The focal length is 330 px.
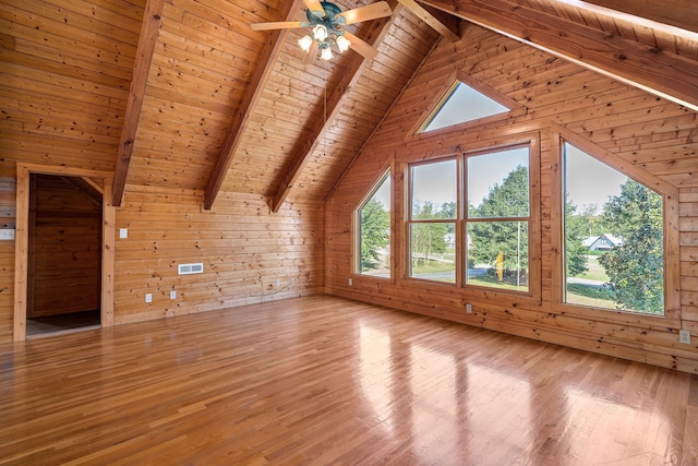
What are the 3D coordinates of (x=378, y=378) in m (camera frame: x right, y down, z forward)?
(0.27, 1.32, 3.03)

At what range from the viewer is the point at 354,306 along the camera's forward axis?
6.01 metres

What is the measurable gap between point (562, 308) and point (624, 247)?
36.6 inches

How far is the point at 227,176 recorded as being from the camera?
18.3 ft

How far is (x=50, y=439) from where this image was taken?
7.02 feet

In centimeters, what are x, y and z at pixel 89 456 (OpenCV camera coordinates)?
(-154, 133, 197)

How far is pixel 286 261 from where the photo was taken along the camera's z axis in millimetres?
6734

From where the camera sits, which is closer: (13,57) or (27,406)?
(27,406)

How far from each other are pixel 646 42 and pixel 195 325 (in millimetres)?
5573

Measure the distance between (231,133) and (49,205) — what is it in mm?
3563

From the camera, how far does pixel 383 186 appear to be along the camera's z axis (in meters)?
6.27

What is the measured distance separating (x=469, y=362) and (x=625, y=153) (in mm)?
2752

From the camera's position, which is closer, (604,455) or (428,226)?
(604,455)

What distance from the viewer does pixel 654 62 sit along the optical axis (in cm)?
228

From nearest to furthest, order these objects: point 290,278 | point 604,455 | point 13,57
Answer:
point 604,455, point 13,57, point 290,278

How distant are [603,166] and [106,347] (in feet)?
19.8

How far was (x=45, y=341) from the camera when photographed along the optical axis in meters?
4.12

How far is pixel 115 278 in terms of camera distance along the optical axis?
4.79m

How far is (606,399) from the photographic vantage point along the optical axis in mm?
2645

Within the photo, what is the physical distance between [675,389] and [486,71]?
4089 millimetres

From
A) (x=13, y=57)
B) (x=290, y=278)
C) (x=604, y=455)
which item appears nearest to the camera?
(x=604, y=455)

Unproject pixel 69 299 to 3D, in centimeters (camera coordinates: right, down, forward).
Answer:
(-485, 115, 575)

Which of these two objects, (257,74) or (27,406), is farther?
(257,74)
